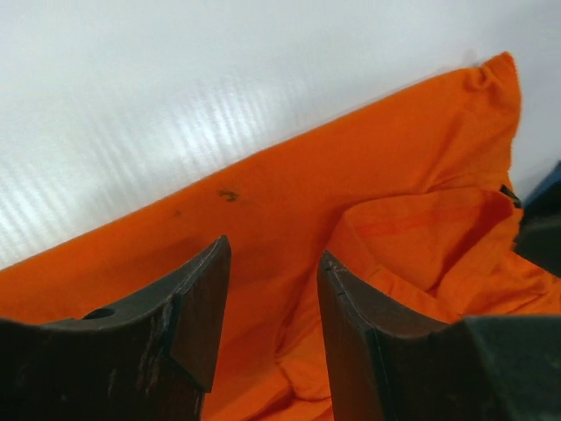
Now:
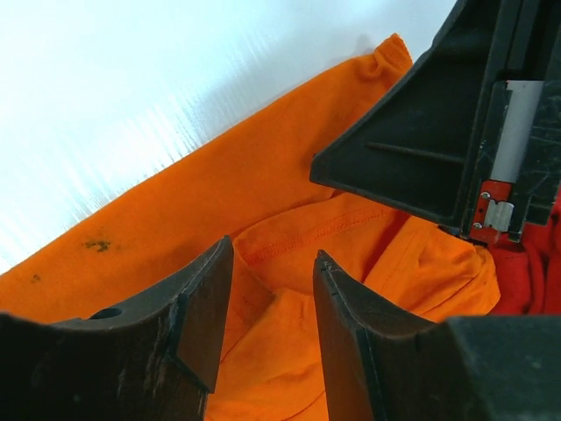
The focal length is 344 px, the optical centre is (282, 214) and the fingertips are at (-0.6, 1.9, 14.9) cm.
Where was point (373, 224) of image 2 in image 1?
[460, 225]
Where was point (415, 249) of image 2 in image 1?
[496, 255]
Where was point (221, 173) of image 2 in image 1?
[336, 151]
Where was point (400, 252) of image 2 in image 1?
[482, 255]
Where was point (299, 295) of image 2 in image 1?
[391, 275]
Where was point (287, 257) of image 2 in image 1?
[381, 240]
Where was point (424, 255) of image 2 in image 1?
[497, 264]
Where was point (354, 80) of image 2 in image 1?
[461, 89]
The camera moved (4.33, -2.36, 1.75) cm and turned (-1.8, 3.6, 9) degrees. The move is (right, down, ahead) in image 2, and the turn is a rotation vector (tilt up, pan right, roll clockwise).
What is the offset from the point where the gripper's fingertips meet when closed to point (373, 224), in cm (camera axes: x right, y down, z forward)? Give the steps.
Same point in image 1: (460, 225)
Lens distortion: small
Without the rotation = (460, 225) rotated by (1.8, -3.6, -9) degrees = (432, 189)
Shift in x = 432 - 373 = 59 px
Pixels from centre = 432 - 282 = 150 px
Depth = (focal length * move right - pixels from centre * move ahead) / shift = (344 * 4.33 - 150 * 1.75) / 59 = (1489.52 - 262.5) / 59 = 1227.02 / 59 = 20.8 cm
Right of the camera = (x - centre x) * depth / focal length = (373 - 282) * 20.8 / 344 = 5.5 cm
Down from the camera = (y - centre y) * depth / focal length = (224 - 214) * 20.8 / 344 = 0.6 cm
Offset = (right, down, depth) - fingertips = (5.5, 0.6, 20.8) - (-0.6, 1.9, 14.9) = (6.1, -1.3, 5.9) cm
Between the fingers? no
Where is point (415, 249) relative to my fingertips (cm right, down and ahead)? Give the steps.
Same point in image 1: (496, 255)
Lens distortion: small
Without the rotation = (496, 255) rotated by (1.8, -3.6, -9) degrees = (470, 212)
Shift in x = 470 - 415 = 55 px
Pixels from centre = 470 - 282 = 188 px
Depth = (focal length * move right - pixels from centre * move ahead) / shift = (344 * 4.33 - 188 * 1.75) / 55 = (1489.52 - 329) / 55 = 1160.52 / 55 = 21.1 cm
Right of the camera = (x - centre x) * depth / focal length = (415 - 282) * 21.1 / 344 = 8.2 cm
Down from the camera = (y - centre y) * depth / focal length = (249 - 214) * 21.1 / 344 = 2.1 cm
Offset = (right, down, depth) - fingertips = (8.2, 2.1, 21.1) - (-0.6, 1.9, 14.9) = (8.8, 0.2, 6.2) cm
Between the fingers? no
